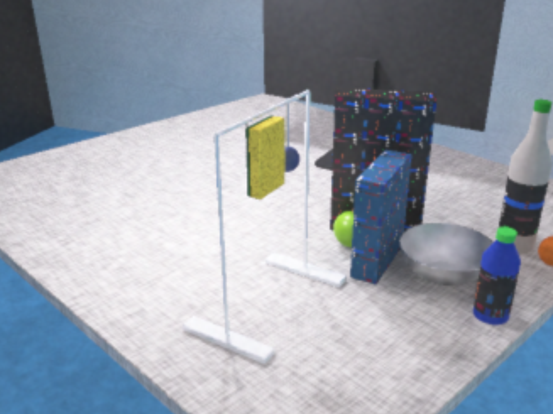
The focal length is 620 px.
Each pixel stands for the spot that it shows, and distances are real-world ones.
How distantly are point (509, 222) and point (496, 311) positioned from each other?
26.6 centimetres

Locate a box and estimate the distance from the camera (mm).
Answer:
(376, 134), 1199 mm

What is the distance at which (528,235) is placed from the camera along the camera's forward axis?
1199 mm

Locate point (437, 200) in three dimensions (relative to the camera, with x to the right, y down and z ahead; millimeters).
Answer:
(379, -16, 1439)

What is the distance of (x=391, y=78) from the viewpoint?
59.09 inches

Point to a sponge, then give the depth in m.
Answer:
[264, 156], 0.897 m

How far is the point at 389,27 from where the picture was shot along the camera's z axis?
1.455m

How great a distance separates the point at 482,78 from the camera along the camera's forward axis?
4.549 ft

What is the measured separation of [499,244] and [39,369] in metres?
1.749

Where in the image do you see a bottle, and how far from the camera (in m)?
(498, 279), 0.973 m

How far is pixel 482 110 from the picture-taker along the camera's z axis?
141.4 cm

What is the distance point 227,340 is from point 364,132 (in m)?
0.493

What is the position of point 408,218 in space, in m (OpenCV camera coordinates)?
(0.274, 0.024, 1.265)

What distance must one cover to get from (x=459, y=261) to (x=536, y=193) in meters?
0.194

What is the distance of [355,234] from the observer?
1098mm

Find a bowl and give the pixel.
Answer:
(443,252)

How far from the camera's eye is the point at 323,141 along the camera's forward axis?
1.796 metres

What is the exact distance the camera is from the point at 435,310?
1.051 m

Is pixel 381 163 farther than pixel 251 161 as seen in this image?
Yes
